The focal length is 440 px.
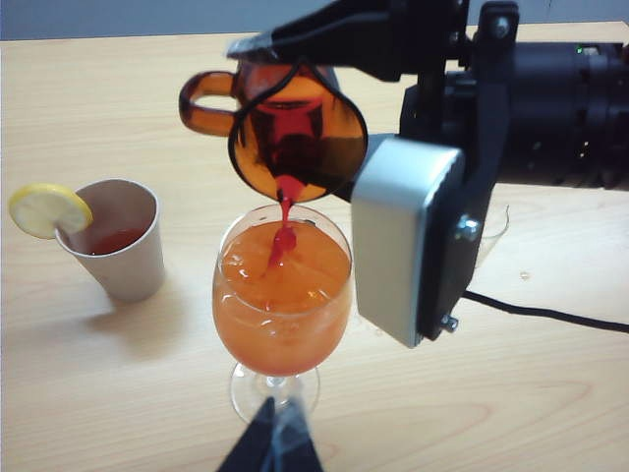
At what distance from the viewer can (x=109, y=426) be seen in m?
0.35

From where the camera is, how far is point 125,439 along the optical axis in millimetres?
342

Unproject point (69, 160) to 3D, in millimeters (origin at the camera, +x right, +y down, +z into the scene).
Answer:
(-278, -84, 491)

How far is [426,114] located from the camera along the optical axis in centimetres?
18.1

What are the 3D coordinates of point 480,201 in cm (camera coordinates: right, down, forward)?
(4.3, -1.0, 12.3)

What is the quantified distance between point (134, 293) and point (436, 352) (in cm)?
27.5

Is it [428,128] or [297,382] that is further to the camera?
[297,382]

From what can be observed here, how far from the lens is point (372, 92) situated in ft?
2.03

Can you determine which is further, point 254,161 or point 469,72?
point 254,161

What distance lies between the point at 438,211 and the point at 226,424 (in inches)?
12.05

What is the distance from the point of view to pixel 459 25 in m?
0.16

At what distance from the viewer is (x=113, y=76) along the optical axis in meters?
0.58

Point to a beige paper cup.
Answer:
(113, 247)

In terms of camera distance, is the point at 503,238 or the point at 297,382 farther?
the point at 503,238

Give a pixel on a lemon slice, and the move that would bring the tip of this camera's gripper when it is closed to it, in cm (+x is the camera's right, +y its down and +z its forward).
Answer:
(44,208), offset (-19.2, -5.8, 23.0)

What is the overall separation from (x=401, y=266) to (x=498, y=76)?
0.288 ft

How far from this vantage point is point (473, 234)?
0.12 metres

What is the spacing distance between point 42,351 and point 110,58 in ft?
1.33

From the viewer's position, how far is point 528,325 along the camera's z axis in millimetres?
436
